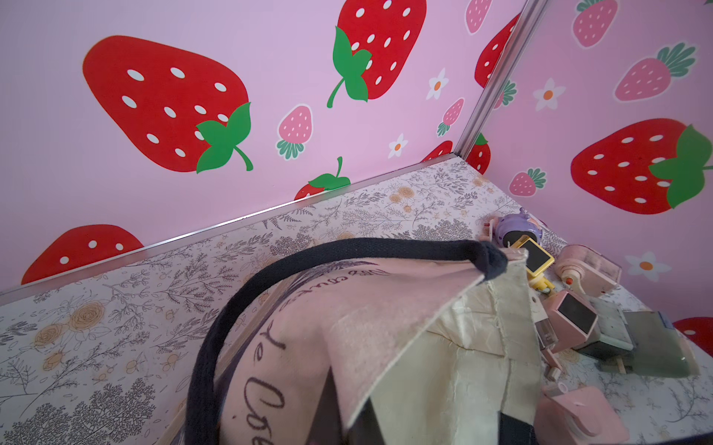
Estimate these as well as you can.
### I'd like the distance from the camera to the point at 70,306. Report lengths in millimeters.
354

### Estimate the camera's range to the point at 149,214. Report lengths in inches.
16

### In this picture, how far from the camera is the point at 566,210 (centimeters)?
60

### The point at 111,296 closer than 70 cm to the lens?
yes

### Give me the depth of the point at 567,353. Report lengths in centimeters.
40

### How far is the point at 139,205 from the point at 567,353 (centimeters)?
71

